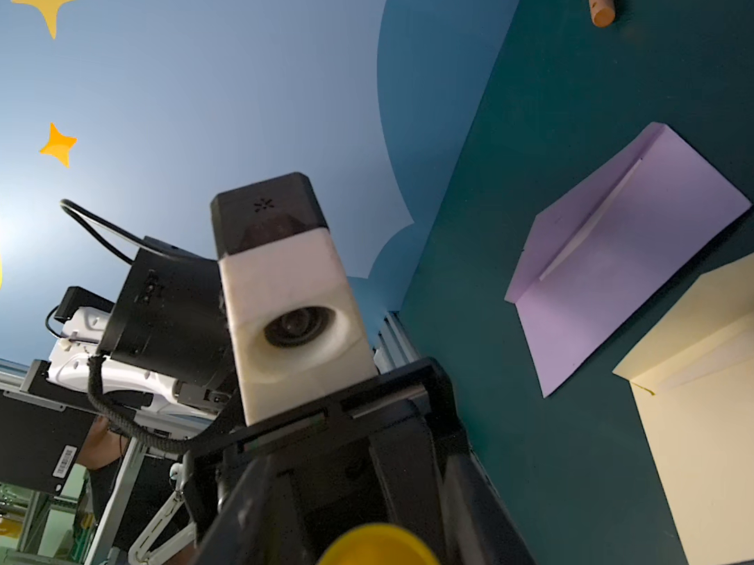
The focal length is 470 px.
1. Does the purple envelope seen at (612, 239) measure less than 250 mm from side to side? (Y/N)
Y.
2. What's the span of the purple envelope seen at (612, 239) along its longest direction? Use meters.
Around 0.210 m long.
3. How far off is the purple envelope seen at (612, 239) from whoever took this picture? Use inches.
It's 16.0 in away.
